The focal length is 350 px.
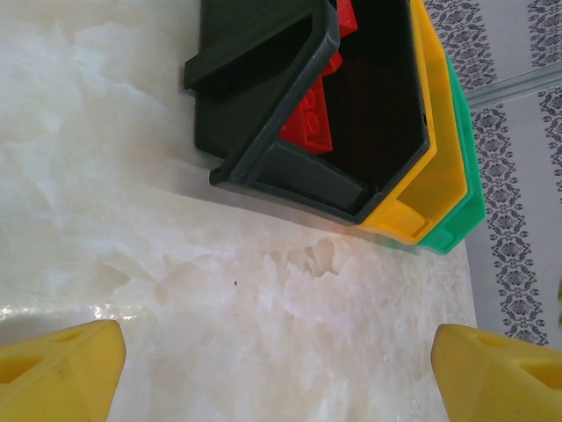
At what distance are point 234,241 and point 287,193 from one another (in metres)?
0.04

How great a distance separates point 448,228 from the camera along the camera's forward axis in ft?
1.31

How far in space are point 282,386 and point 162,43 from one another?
18.2 centimetres

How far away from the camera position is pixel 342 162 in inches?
8.84

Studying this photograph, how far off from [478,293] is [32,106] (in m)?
0.85

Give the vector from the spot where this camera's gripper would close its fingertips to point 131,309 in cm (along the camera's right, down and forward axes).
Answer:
(-5.4, 0.1, 3.2)

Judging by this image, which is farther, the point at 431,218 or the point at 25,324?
the point at 431,218

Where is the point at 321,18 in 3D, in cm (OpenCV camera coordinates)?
(1.5, -6.4, 11.2)

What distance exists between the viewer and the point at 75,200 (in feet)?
0.38

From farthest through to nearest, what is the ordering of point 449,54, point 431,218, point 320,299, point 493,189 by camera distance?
point 493,189 → point 449,54 → point 431,218 → point 320,299

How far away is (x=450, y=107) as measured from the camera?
0.31 meters

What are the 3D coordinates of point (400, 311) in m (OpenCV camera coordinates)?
(0.126, 0.098, 0.346)

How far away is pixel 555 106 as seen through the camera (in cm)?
72.3

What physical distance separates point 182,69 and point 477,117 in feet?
2.79

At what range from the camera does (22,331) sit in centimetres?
9.9

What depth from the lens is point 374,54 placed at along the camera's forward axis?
0.23 m

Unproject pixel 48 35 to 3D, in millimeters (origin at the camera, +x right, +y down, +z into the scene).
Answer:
(-78, -61, 118)

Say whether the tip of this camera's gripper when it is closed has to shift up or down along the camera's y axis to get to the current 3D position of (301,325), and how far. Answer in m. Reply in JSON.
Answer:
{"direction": "down", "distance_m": 0.033}

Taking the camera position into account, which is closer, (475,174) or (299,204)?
(299,204)

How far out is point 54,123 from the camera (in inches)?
4.51

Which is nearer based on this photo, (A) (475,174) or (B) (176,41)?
(B) (176,41)

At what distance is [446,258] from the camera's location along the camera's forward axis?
21.49 inches

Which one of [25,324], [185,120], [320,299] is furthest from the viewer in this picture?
[320,299]

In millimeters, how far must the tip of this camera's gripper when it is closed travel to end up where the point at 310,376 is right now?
132

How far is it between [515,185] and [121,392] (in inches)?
33.70

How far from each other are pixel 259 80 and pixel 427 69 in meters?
0.25

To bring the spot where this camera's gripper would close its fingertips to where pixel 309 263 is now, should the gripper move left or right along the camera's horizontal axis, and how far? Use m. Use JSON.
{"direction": "right", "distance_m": 0.022}
